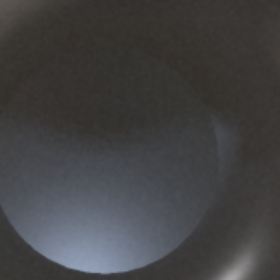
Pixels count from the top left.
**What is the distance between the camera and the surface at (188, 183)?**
25.5 cm

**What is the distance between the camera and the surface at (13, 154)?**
25.1 cm

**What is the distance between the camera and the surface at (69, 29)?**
24.9 cm

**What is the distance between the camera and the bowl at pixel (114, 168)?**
25.3 cm

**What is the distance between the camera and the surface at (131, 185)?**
25.4 cm

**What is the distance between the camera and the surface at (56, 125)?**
25.1 cm

